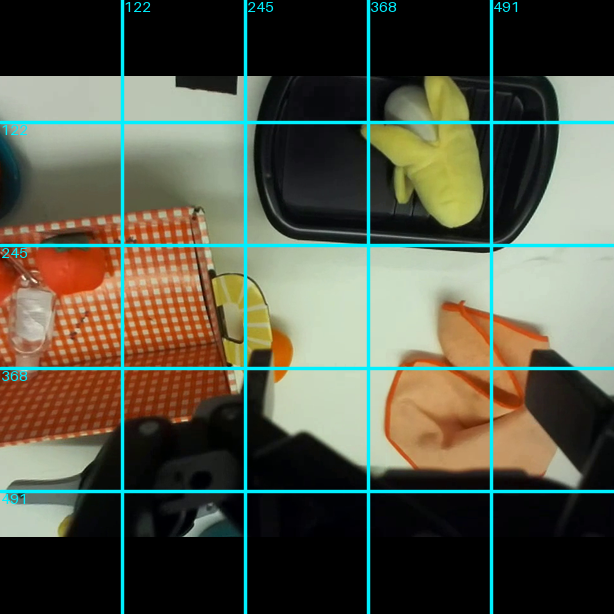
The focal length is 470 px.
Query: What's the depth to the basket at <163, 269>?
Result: 0.441 m
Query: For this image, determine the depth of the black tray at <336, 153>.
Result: 0.414 m
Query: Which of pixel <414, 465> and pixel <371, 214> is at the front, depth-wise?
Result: pixel <371, 214>
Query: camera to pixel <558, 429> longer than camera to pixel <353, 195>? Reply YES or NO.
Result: NO
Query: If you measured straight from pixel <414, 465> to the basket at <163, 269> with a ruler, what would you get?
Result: 0.365 m
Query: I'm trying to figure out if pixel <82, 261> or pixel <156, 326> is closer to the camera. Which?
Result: pixel <82, 261>
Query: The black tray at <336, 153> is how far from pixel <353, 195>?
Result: 0.040 m
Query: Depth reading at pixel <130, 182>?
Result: 0.412 m
